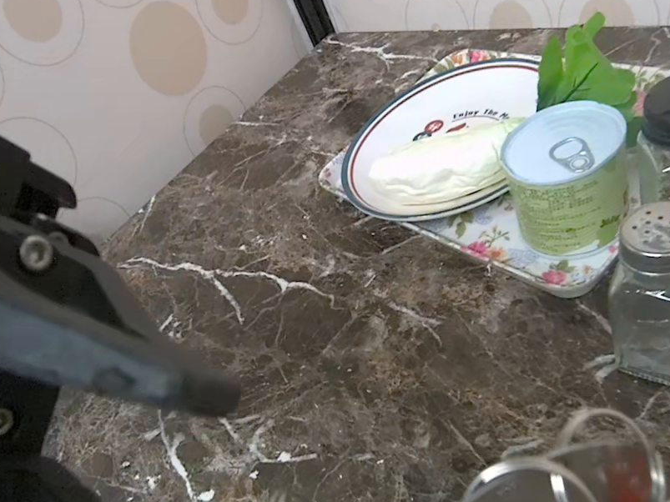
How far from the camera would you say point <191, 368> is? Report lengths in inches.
Approx. 3.0 in.
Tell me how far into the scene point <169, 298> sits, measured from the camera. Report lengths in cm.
Approx. 54.7 cm.
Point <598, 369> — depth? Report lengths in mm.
Approx. 305 mm.
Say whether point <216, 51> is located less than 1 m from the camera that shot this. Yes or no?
Yes.
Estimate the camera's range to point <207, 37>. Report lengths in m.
Approx. 0.800 m.
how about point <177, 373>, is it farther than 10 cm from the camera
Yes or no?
No.
